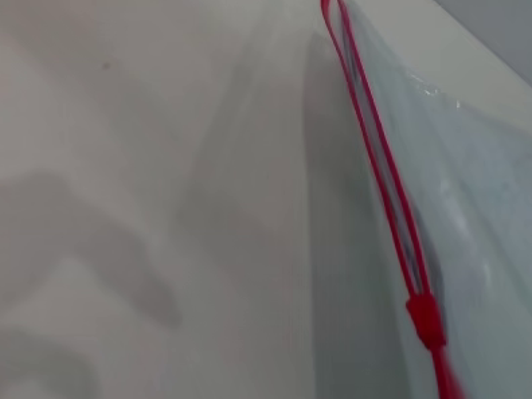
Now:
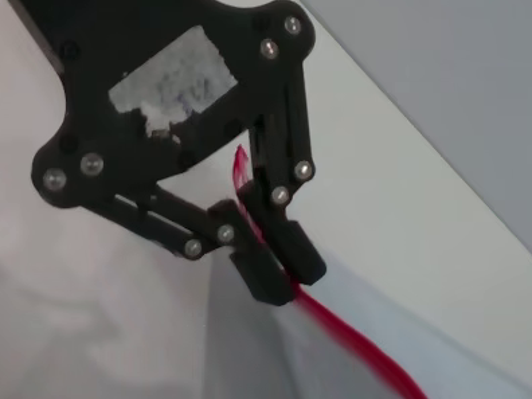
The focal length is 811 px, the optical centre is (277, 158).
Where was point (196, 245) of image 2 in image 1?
moved
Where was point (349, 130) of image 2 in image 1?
out of view
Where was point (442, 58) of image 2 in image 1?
out of view
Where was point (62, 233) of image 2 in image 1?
out of view
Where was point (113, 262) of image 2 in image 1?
out of view
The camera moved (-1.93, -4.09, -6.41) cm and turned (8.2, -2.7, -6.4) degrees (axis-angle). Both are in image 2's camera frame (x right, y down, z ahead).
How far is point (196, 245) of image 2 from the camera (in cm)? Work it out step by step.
Match in image 1: it moved, so can't triangulate
Depth ≈ 22.7 cm
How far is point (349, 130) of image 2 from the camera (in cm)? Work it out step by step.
Match in image 1: out of view, so can't triangulate
Depth ≈ 51.8 cm
